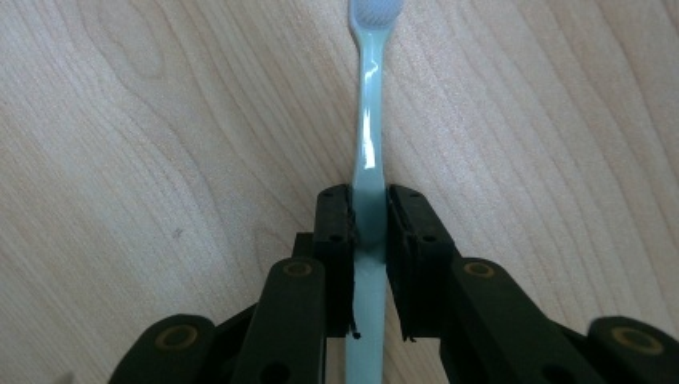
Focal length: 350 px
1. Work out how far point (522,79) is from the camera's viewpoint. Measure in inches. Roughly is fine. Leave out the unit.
4
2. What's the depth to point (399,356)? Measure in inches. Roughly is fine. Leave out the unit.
5
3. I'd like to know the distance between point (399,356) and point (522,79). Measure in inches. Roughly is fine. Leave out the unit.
4
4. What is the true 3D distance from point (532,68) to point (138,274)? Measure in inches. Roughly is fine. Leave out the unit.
5
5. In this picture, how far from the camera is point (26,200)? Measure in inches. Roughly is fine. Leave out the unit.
4
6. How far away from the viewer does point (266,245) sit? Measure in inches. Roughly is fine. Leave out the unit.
4
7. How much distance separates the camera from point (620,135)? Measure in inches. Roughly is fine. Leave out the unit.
4
